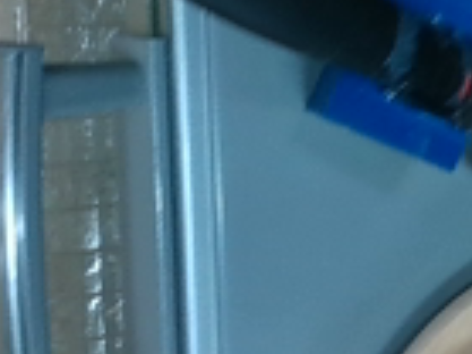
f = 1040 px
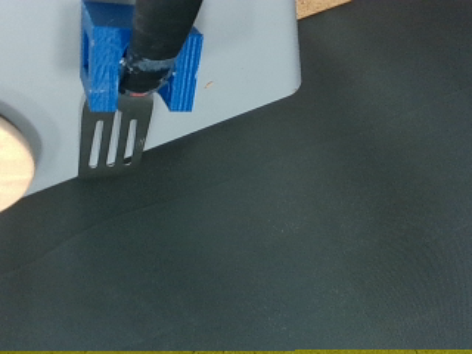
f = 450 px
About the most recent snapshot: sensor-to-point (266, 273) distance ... 16.5 inches
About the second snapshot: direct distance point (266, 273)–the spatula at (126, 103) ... 8.6 inches
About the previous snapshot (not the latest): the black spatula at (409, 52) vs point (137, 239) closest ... the black spatula at (409, 52)
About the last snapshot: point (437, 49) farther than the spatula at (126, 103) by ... 9.5 inches
